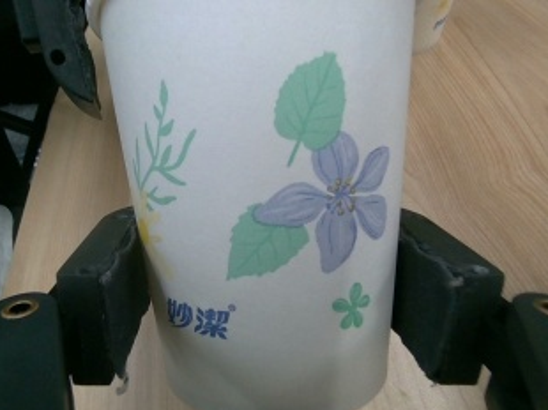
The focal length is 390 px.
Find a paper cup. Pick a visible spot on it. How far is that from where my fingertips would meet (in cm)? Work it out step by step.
Where the fingertips would meet: at (259, 234), depth: about 11.2 cm
Paper cup: at (258, 85), depth: about 6.0 cm
Forward = object depth - fingertip depth = 6.0 - 11.2 = -5.2 cm
Right of the fingertips: about -0.4 cm
Down from the fingertips: about -2.6 cm
Total distance = sqrt(forward^2 + right^2 + down^2) = sqrt((-5.2)^2 + (-0.4)^2 + (-2.6)^2) = 5.8 cm
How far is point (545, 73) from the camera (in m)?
0.25
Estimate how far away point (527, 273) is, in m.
0.18
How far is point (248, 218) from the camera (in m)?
0.07
